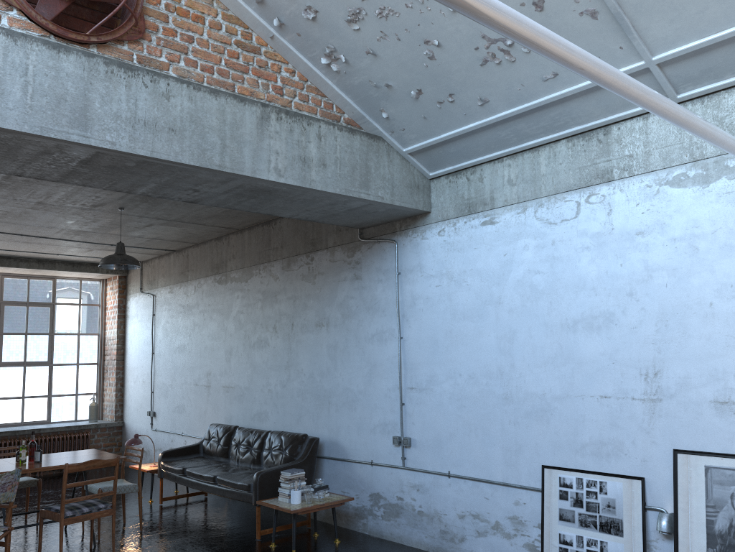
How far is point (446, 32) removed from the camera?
491 cm

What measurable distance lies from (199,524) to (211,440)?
1.52 metres

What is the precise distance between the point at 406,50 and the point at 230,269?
542cm

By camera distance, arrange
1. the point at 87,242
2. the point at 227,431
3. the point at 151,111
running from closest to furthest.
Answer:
the point at 151,111
the point at 227,431
the point at 87,242

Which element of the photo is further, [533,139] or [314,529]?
[314,529]

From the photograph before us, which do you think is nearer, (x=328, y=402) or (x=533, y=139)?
(x=533, y=139)

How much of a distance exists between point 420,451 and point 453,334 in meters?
1.27

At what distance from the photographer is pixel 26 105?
4.13m

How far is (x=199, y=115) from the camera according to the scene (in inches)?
195

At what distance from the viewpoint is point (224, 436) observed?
8.77 meters

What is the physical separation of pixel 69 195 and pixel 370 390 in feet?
13.7

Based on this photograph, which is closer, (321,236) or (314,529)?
(314,529)

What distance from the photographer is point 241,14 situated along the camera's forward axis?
538 centimetres

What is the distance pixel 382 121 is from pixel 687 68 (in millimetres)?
2646

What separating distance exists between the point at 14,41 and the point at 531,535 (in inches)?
215

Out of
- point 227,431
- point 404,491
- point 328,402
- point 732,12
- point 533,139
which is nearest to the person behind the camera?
point 732,12

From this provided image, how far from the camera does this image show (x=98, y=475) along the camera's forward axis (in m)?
11.2

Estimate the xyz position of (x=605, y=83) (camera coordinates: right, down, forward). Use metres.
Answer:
(1.01, -0.82, 2.70)

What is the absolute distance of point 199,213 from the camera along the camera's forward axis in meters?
8.46

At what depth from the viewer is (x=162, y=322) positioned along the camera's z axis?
11.4 m

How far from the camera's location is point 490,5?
2.14 meters

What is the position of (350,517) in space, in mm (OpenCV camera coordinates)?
(-193, 2758, 7269)

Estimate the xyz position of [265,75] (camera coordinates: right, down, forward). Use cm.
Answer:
(-89, -175, 556)
